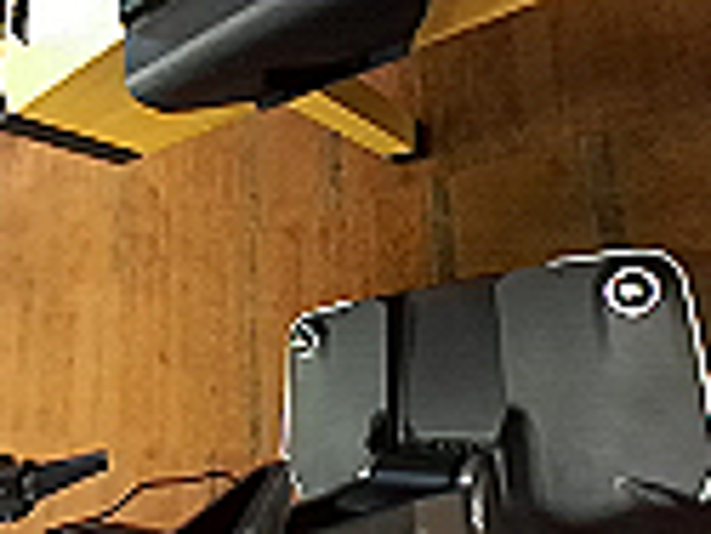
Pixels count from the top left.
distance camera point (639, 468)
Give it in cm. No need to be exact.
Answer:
approx. 54 cm
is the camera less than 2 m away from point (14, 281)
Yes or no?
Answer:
no
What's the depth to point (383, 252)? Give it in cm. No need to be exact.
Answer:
approx. 117 cm
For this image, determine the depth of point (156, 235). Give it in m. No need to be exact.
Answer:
approx. 1.85 m
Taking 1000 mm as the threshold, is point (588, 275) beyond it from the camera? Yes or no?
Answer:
no
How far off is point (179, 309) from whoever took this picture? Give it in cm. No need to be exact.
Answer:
approx. 169 cm
